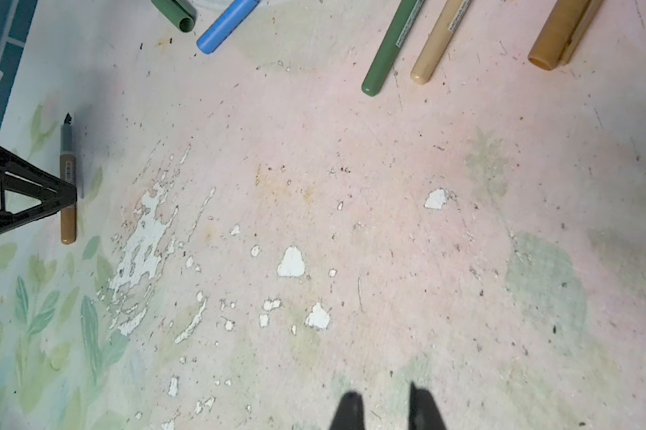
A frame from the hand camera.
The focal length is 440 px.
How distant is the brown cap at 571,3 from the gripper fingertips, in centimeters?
about 18.4 centimeters
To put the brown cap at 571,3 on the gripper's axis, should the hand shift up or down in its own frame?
up
